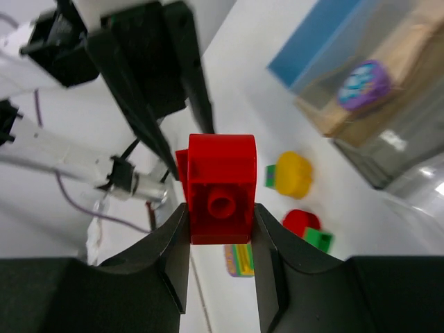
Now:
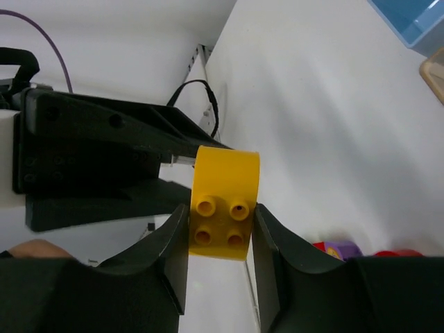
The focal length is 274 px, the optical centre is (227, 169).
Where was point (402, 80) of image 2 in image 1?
[294, 118]
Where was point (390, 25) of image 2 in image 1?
[280, 81]
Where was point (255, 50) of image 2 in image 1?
hidden
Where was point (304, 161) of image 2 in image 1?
hidden
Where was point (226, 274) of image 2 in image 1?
hidden
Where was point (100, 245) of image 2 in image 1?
hidden
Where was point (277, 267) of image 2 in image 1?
on the gripper
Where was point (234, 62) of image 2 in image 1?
[185, 119]
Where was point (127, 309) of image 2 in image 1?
on the gripper
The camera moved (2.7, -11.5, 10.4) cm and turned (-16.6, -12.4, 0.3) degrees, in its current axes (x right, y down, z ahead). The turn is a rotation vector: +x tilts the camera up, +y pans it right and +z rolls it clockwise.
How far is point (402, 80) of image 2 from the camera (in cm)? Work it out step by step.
In image 1: (294, 118)
Lens distortion: small
Without the rotation = (294, 118) rotated by (16.6, 12.4, -0.3) degrees = (373, 19)
Parallax in y = 19 - 80 = -61 px
Pixels from centre = 19 - 169 = -150 px
Depth = (focal length × move down - pixels from centre × move ahead) / parallax = (274 × (-11.5) - (-150) × 10.4) / (-61) = (-3151 - (-1560)) / (-61) = -1591 / (-61) = 26.1 cm
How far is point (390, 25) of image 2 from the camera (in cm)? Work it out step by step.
In image 1: (280, 81)
Lens distortion: small
Without the rotation = (280, 81) rotated by (16.6, 12.4, -0.3) degrees = (359, -31)
Parallax in y = -31 - 25 = -56 px
Pixels from centre = -31 - 169 = -200 px
Depth = (focal length × move down - pixels from centre × move ahead) / parallax = (274 × (-11.5) - (-200) × 10.4) / (-56) = (-3151 - (-2080)) / (-56) = -1071 / (-56) = 19.1 cm
